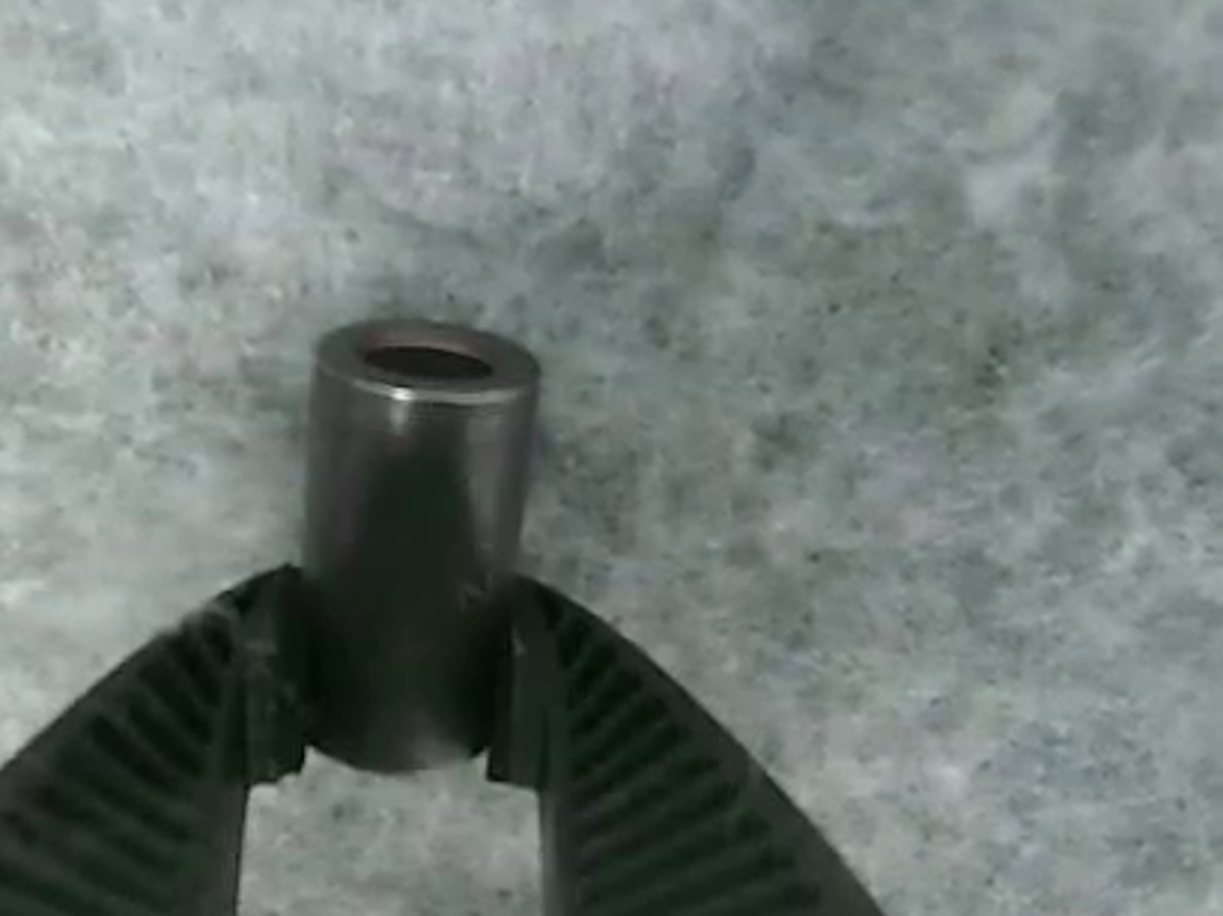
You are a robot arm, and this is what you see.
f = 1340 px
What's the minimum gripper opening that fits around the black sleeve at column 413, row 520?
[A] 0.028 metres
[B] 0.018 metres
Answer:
[B] 0.018 metres
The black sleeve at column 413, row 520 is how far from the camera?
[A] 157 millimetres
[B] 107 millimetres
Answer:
[B] 107 millimetres
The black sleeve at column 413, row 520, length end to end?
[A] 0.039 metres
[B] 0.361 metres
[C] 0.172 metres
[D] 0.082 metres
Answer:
[A] 0.039 metres
